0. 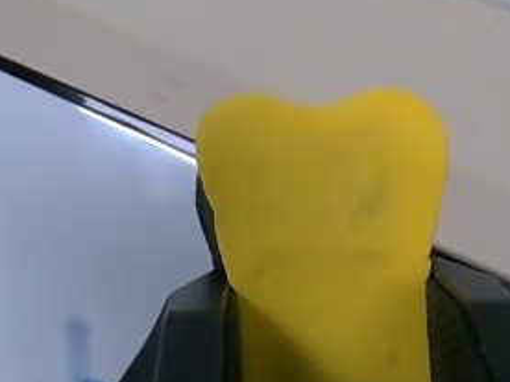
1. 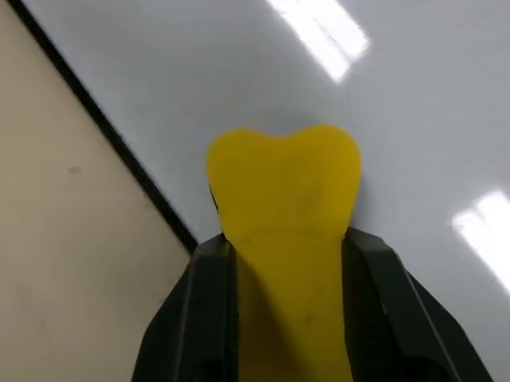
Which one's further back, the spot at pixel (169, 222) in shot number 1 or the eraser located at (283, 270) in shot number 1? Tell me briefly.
Looks like the spot at pixel (169, 222) in shot number 1.
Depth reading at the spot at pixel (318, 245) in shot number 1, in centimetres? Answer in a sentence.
It's about 9.0 cm away.
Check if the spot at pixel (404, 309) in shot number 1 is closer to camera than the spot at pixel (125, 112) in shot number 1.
Yes
